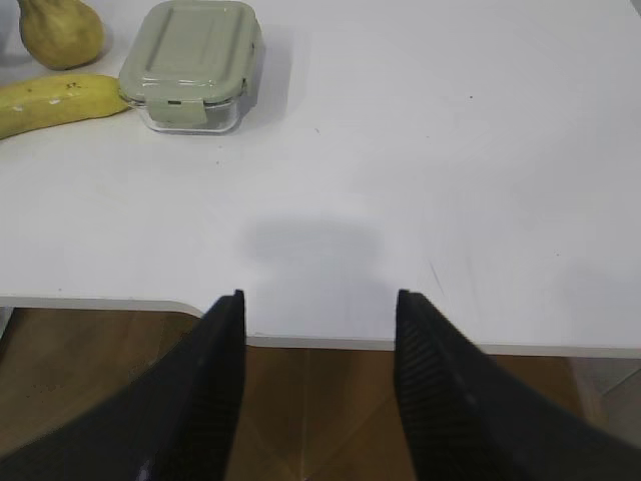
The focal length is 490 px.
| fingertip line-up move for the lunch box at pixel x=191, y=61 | 9 centimeters to the left / 3 centimeters up |
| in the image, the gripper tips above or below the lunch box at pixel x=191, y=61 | Below |
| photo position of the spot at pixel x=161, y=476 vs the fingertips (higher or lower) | Lower |
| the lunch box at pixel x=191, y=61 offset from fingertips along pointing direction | 31 centimeters |
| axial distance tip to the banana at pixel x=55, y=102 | 34 centimeters |
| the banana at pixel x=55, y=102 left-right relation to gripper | Left |
